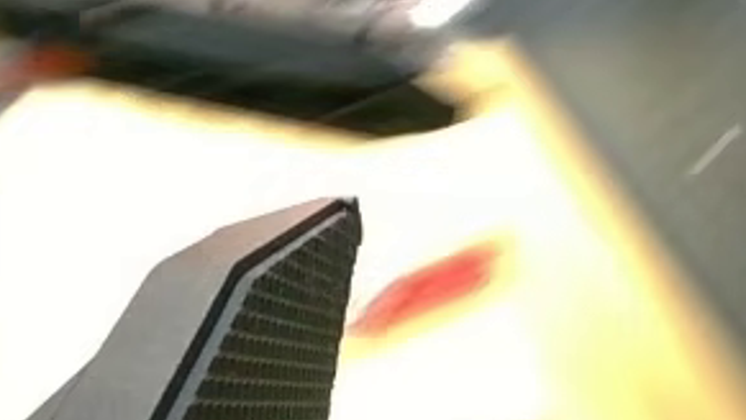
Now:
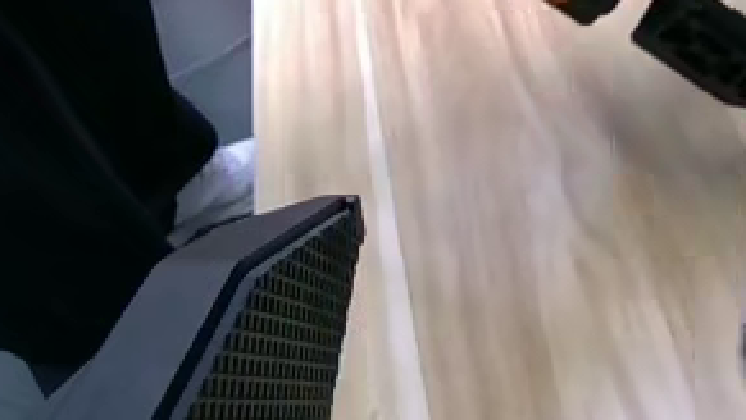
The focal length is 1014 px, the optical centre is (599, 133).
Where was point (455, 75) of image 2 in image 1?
hidden
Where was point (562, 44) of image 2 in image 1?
hidden
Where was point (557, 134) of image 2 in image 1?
hidden
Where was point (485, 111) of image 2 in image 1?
hidden
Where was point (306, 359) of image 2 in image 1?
on the gripper
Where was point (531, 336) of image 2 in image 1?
out of view
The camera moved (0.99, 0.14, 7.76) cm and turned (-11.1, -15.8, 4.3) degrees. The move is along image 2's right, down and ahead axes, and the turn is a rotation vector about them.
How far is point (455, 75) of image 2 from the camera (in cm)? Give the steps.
Match in image 1: hidden, so can't triangulate
Estimated depth ≈ 43.4 cm
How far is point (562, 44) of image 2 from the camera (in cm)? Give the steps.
Match in image 1: hidden, so can't triangulate
Estimated depth ≈ 43.9 cm
